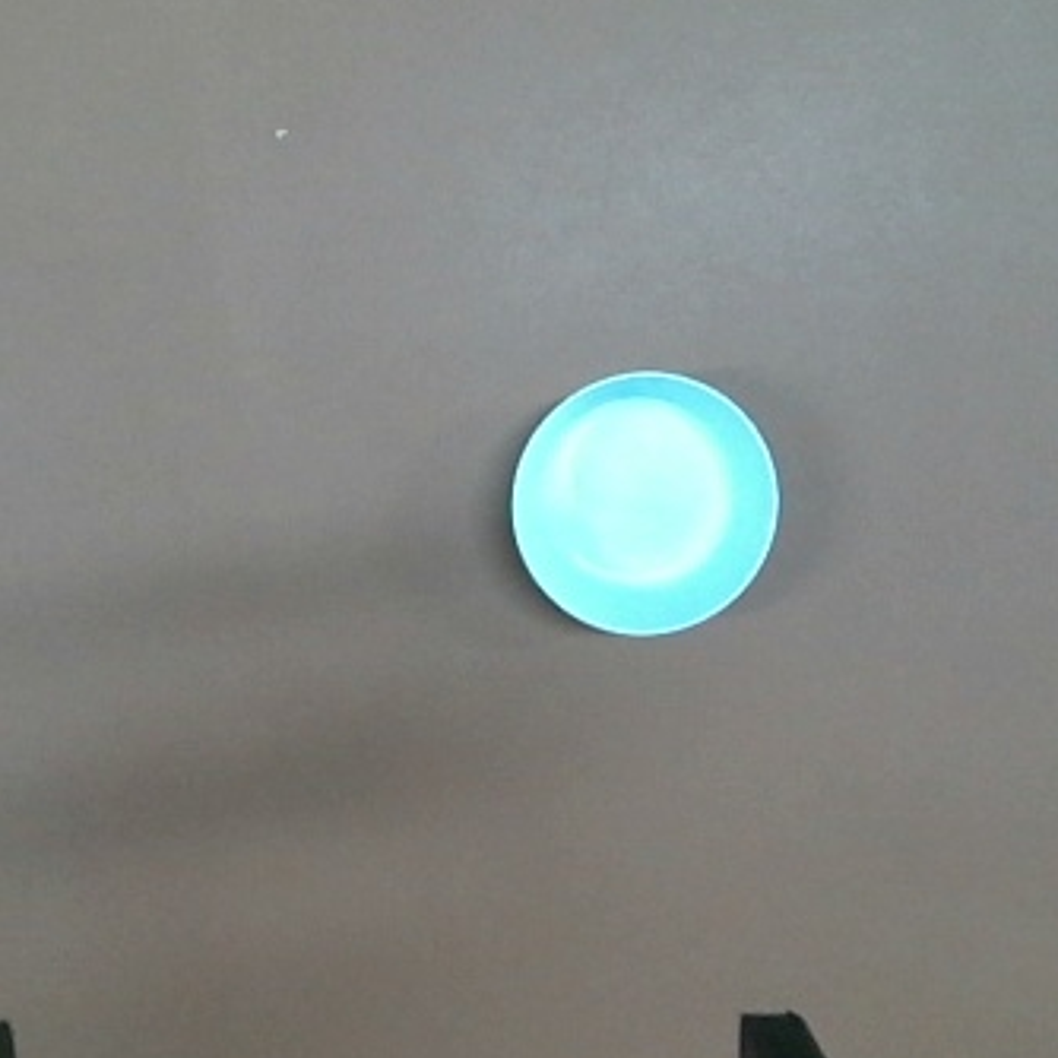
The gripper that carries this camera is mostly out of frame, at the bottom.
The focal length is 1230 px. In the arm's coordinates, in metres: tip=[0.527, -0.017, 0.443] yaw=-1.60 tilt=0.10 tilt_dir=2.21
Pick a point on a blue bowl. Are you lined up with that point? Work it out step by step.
Blue bowl: pixel (647, 476)
Spot straight below the gripper: (499, 552)
Offset right in the picture ≈ 0.070 m
Offset up in the picture ≈ 0.037 m
Picture right, in the arm's axes = (cos(yaw), sin(yaw)) = (cos(-1.60), sin(-1.60)) = (-0.029, -1.000)
Picture up, in the arm's axes = (-sin(yaw), cos(yaw)) = (1.000, -0.029)
Move = offset right · picture right + offset up · picture up = 0.070 · (-0.029, -1.000) + 0.037 · (1.000, -0.029) = (0.035, -0.071) m
New position = tip + move = (0.527, -0.017) + (0.035, -0.071) = (0.562, -0.088) m
Distance to move = √(0.035² + (-0.071)²) = 0.079 m
Lined up (within 0.02 m)? 0.079 ≥ 0.02, so no
